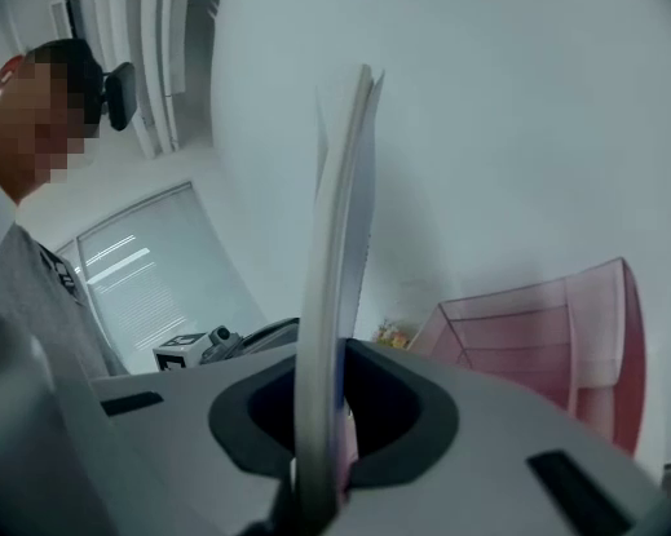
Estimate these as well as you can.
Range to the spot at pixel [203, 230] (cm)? Along the camera's viewing axis, the spot at pixel [203, 230] is 117.7cm out.
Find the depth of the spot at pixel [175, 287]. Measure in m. The camera sees the spot at pixel [175, 287] at a depth of 1.065m.
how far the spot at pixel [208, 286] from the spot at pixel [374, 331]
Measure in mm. Going straight from the spot at pixel [208, 286] to the spot at pixel [374, 331] covers 1076mm.
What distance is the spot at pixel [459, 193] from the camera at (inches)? The spot at pixel [459, 193] has a depth from the camera of 11.4in.
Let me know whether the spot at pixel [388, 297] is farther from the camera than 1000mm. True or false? False.
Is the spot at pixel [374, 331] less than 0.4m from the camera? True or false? False.
